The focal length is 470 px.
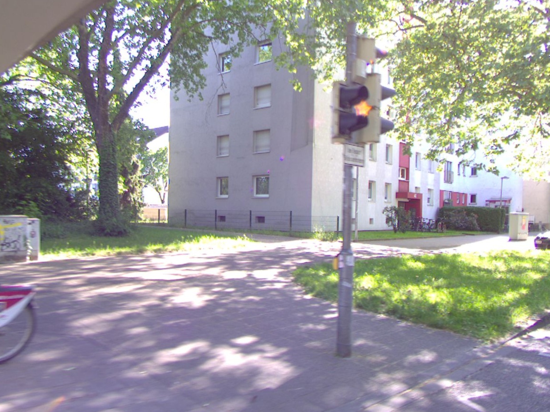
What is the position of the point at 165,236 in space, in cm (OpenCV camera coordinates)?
(-422, 112, 1766)

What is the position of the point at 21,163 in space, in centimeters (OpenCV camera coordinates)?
(-1123, -181, 1961)

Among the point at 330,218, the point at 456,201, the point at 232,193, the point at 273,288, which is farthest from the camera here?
the point at 456,201

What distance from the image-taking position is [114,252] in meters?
12.4

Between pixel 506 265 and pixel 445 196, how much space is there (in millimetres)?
33502

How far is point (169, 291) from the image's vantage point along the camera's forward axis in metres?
7.57

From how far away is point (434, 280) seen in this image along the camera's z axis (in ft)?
33.2

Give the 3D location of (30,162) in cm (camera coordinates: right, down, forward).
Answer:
(-1108, -190, 2014)

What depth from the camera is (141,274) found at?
29.0 ft

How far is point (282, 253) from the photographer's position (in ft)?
47.8

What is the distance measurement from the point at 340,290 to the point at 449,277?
3487 millimetres

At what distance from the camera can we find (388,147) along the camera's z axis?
1391 inches

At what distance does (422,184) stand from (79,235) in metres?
31.5

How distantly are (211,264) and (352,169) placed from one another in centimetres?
2149

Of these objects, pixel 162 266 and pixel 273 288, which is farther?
pixel 162 266

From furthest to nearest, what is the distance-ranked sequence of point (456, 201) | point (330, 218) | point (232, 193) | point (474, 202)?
point (474, 202) > point (456, 201) > point (232, 193) > point (330, 218)

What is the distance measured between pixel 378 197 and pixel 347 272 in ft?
81.7

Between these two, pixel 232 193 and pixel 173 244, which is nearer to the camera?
pixel 173 244

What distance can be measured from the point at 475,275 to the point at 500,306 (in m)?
3.35

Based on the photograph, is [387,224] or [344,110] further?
[387,224]

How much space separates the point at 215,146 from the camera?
106 feet

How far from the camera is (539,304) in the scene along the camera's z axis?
7.92 metres

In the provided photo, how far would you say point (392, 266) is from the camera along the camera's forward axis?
11660 millimetres
